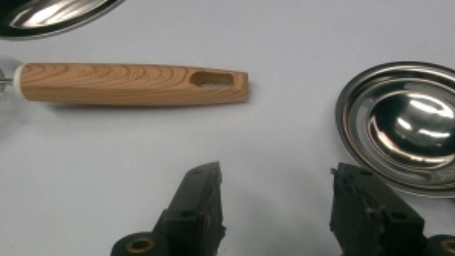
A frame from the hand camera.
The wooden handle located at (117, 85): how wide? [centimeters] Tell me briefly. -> A gripper closing on the wooden handle located at (117, 85) needs an opening of about 2cm.
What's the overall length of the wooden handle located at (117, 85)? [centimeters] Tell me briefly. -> The longest measurement of the wooden handle located at (117, 85) is around 12cm.
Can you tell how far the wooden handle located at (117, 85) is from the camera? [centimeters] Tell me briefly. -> From where the picture was taken, the wooden handle located at (117, 85) is about 17cm away.
